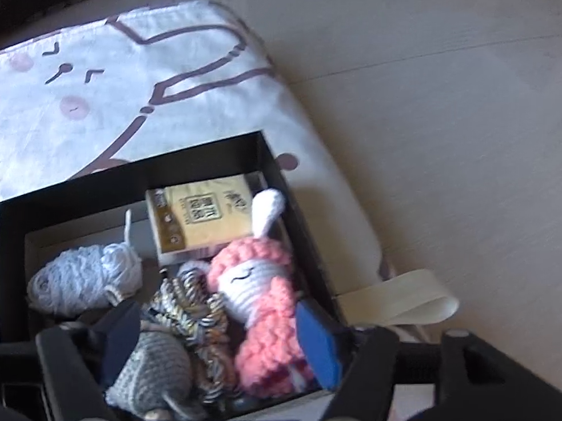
Before I pick it up, is the pale blue yarn ball at pixel 84,278 wider than 2 centimetres? (yes/no)
Yes.
What is the distance between the camera and the pale blue yarn ball at pixel 84,278, in centimetres? Round it. Digits only.
27
depth from camera for the black box at pixel 130,181
(Unit: centimetres) Round it. Digits only.
30
Please report the distance between the lens and the tan tissue pack at pixel 204,215. (Unit: centimetres) Round it. Digits only.
30
